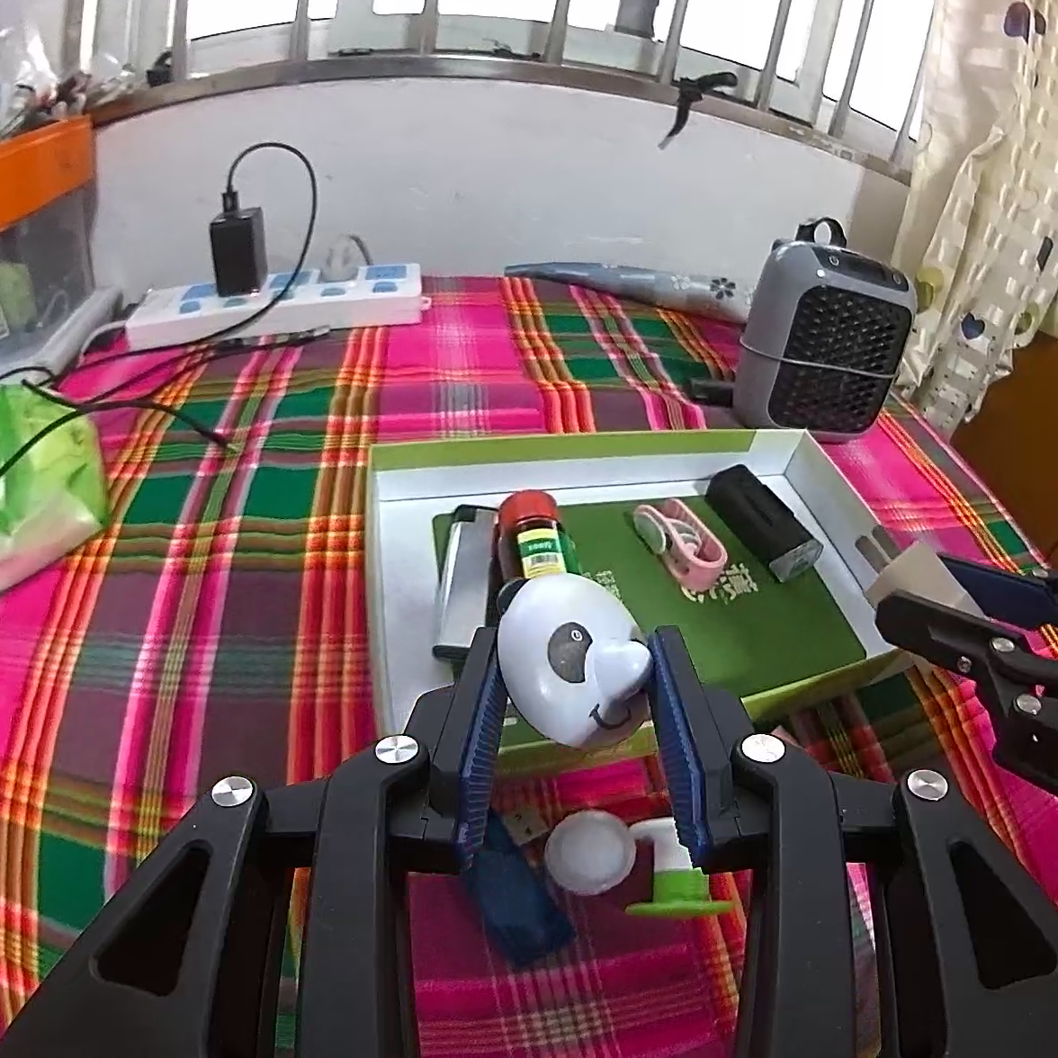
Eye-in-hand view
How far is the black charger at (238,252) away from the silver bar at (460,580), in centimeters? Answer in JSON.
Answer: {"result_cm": 32.8}
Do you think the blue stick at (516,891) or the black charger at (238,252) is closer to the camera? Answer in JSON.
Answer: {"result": "blue stick"}
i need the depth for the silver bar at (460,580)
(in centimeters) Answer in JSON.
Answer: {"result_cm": 21.9}
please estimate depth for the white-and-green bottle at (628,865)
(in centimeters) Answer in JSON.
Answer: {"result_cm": 14.3}
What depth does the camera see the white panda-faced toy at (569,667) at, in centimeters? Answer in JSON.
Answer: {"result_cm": 10.7}
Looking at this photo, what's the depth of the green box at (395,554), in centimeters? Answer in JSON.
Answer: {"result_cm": 23.7}
